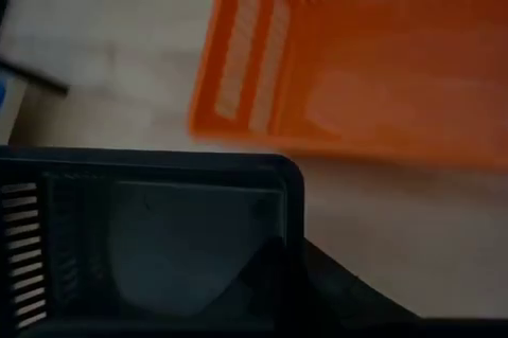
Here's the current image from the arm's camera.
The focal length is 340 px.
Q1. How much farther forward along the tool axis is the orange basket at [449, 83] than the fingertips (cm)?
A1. The forward offset of the orange basket at [449, 83] from the gripper's fingertips along the tool axis is 7 cm.

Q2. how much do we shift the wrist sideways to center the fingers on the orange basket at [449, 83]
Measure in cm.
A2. To line the gripper up with the orange basket at [449, 83], it needs to move 8 cm right.

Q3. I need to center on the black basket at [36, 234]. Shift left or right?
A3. To reach the black basket at [36, 234], the hand has to go left.

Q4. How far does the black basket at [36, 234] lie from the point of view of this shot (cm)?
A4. The depth of the black basket at [36, 234] is 16 cm.

